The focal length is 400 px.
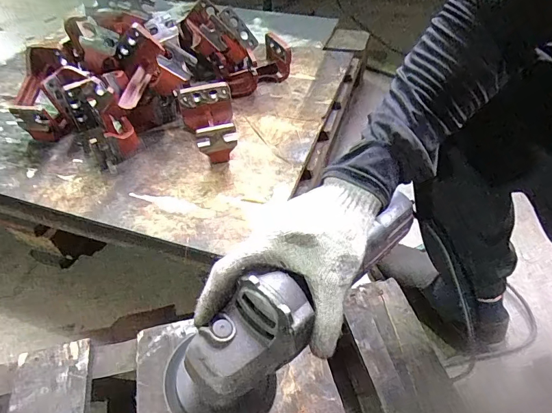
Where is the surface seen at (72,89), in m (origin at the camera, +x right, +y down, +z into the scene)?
(-0.400, -0.230, 0.773)

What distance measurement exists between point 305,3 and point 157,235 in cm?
149.9

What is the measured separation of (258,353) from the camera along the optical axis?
285 mm

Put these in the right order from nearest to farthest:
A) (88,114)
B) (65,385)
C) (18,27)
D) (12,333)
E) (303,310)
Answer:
(303,310)
(65,385)
(12,333)
(88,114)
(18,27)

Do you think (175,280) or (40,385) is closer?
(40,385)

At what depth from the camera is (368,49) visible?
3.774 ft

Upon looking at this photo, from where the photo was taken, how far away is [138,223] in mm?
657

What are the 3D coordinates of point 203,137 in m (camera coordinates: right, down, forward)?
(-0.126, -0.120, 0.691)

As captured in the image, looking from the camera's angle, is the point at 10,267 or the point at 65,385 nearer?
the point at 65,385

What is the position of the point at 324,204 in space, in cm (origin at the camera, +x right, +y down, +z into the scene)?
(4.0, -0.2, 32.8)

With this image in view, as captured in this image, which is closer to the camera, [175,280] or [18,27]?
[175,280]

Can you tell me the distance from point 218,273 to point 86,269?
597 millimetres

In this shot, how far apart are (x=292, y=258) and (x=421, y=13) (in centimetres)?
160.6

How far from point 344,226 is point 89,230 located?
53.0 centimetres

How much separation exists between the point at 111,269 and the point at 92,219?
156 millimetres

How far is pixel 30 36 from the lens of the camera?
1733mm

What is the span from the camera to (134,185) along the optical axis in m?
0.72

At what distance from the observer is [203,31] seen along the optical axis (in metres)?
0.87

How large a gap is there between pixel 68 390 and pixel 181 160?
0.43m

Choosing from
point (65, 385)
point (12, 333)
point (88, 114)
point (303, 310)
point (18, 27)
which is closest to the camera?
point (303, 310)

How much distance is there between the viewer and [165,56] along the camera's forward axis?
75.0 cm

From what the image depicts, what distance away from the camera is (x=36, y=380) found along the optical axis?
0.53 m

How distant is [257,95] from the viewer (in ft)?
3.00
